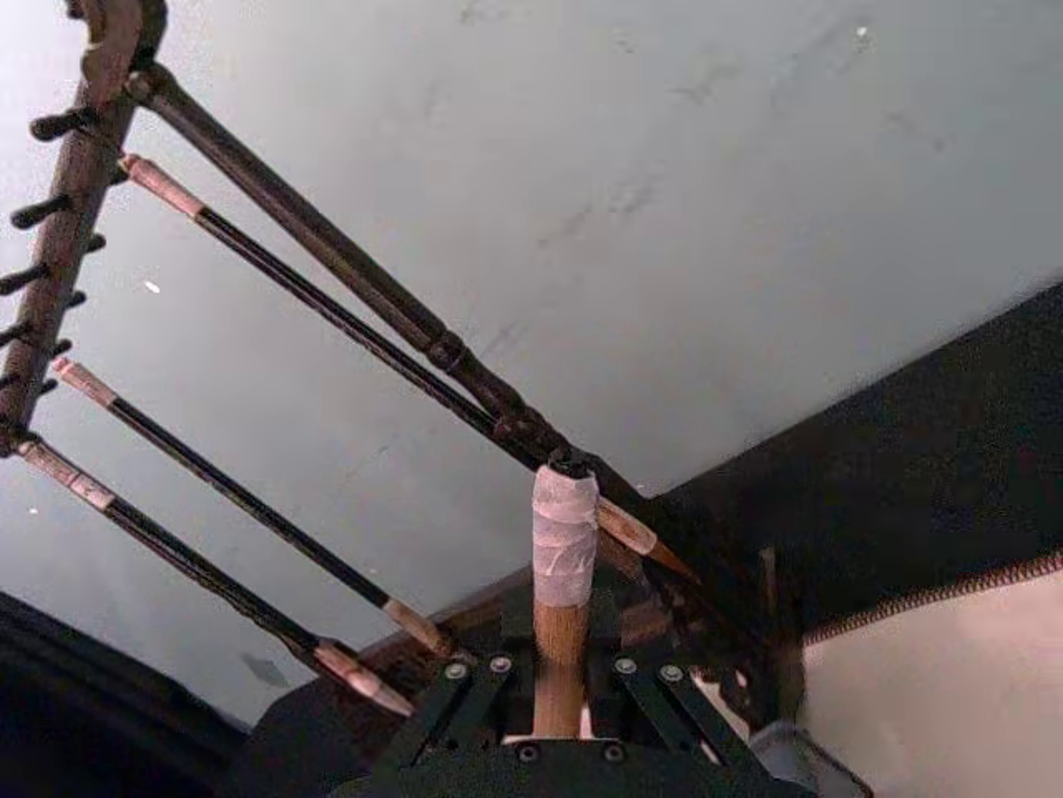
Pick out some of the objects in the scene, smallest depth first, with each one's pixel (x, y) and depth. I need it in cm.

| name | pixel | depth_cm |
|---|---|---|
| black wooden stick | [50, 127] | 19.2 |
| black wooden stick | [29, 216] | 21.7 |
| black wooden stick | [331, 659] | 37.1 |

